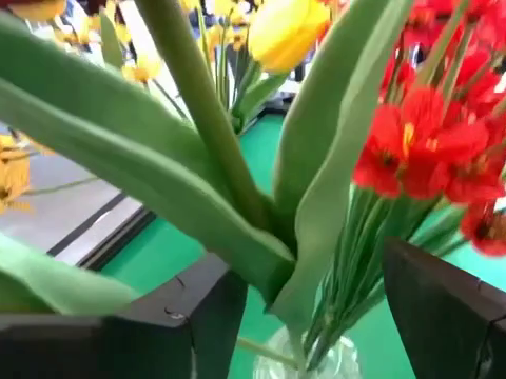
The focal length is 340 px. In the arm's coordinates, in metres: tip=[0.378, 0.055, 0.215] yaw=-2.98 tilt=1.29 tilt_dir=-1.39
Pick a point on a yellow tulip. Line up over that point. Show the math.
Yellow tulip: at (290, 21)
Spot straight below the gripper: (316, 253)
Gap right in the picture ≈ -0.003 m
Gap up in the picture ≈ 0.099 m
Picture right, in the arm's axes = (cos(yaw), sin(yaw)) = (cos(-2.98), sin(-2.98)) = (-0.987, -0.161)
Picture up, in the arm's axes = (-sin(yaw), cos(yaw)) = (0.161, -0.987)
Move = gap right · picture right + gap up · picture up = -0.003 · (-0.987, -0.161) + 0.099 · (0.161, -0.987) = (0.019, -0.097) m
Target = tip + move = (0.378, 0.055) + (0.019, -0.097) = (0.397, -0.042) m
Distance to move = √(0.019² + (-0.097)²) = 0.099 m
Lined up to begin with (within 0.02 m)? 0.099 ≥ 0.02, so no
